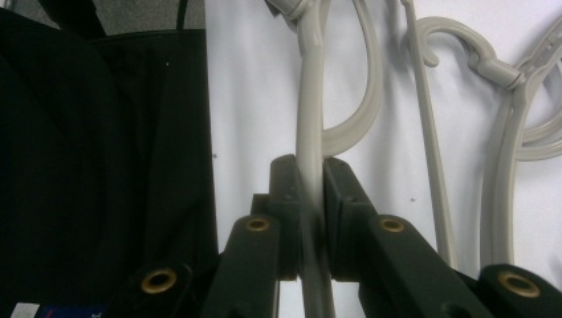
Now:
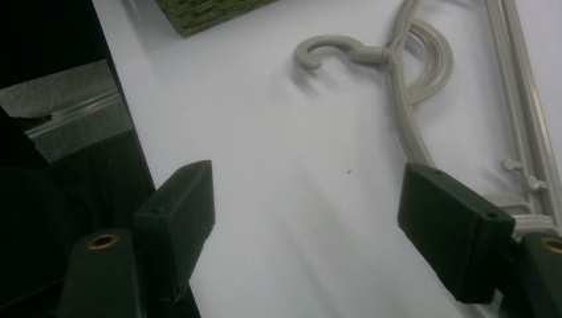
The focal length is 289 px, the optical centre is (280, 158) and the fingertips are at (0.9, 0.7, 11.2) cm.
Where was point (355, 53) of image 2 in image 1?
[483, 65]
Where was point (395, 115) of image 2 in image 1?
[493, 159]
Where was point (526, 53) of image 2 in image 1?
out of view
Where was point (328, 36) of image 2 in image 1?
[458, 24]
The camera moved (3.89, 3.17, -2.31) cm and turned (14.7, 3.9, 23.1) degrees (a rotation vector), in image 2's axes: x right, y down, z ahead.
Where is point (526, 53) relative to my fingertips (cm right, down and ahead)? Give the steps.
Same point in image 1: out of view, so can't triangulate
Depth by eye ≈ 24.7 cm
Right of the camera ≈ 21.2 cm
Down from the camera ≈ -9.1 cm
From the fingertips = (right, down, depth) − fingertips = (21.2, -9.1, 24.7) − (0.9, 0.7, 11.2) = (20.3, -9.8, 13.5) cm
If I closed now, would that point be between the fingertips? no
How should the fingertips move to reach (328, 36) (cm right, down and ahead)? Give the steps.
Same point in image 1: (458, 24)
Lens distortion: small
With the camera's turn undone = (458, 24) rotated by (-14.7, -3.9, -23.1) degrees = (373, 61)
Shift in x = 373 − 328 = 45 px
Pixels from centre = 373 − 280 = 93 px
Depth = (focal length × move right − pixels from centre × move ahead) / shift = (289 × 3.89 − 93 × (-2.31)) / 45 = (1124.21 − (-214.83)) / 45 = 1339.04 / 45 = 29.8 cm
Right of the camera = (x − centre x) × depth / focal length = (328 − 280) × 29.8 / 289 = 4.9 cm
Down from the camera = (y − centre y) × depth / focal length = (36 − 158) × 29.8 / 289 = -12.6 cm
From the fingertips = (right, down, depth) − fingertips = (4.9, -12.6, 29.8) − (0.9, 0.7, 11.2) = (4.0, -13.3, 18.6) cm
If I closed now, would that point be between the fingertips? no
